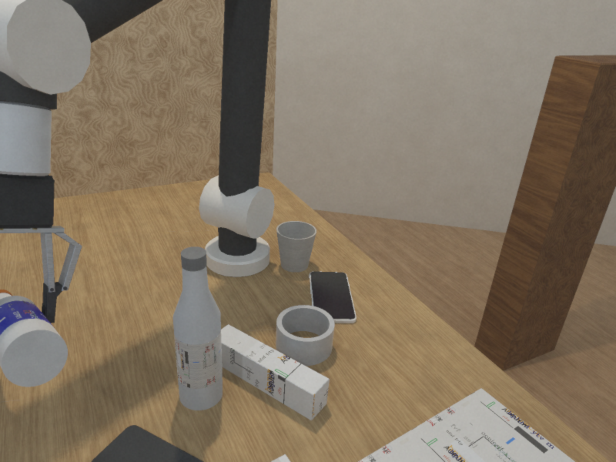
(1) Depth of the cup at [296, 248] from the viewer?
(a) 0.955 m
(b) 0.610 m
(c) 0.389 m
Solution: a
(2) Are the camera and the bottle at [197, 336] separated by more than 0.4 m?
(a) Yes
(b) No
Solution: a
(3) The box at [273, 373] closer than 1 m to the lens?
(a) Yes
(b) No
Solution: a
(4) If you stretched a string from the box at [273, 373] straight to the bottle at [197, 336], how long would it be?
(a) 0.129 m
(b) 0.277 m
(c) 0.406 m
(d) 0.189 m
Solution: a
